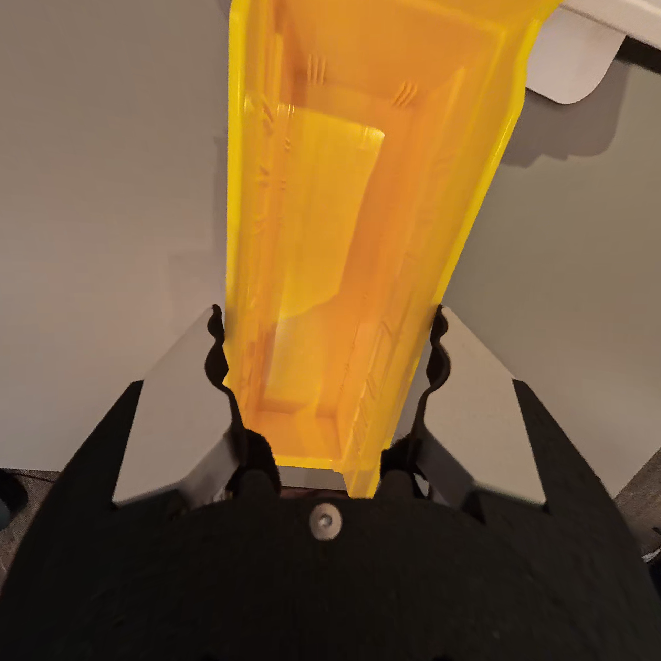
> Quick one: the spot at column 290, row 233 nearer the lens than the desk @ column 107, row 179?
yep
> quick q: the spot at column 573, row 3 under 30 cm from the cam?
yep
> In this picture, how far from the camera is the spot at column 520, row 375 in centimetres? Round it.
38
> Pick the farther one: the spot at column 40, row 112 or the spot at column 544, row 307.
spot at column 544, row 307
> Guess how far the spot at column 376, row 180 is from the lens. Answer in centimetres. Round it.
19
> Guess how far the spot at column 137, row 26 is from the lens. Answer in centimetres. Round it.
21
> What is the Euclidean distance between the desk @ column 107, row 179 and the spot at column 40, row 112 in centimetres? Round it.
6
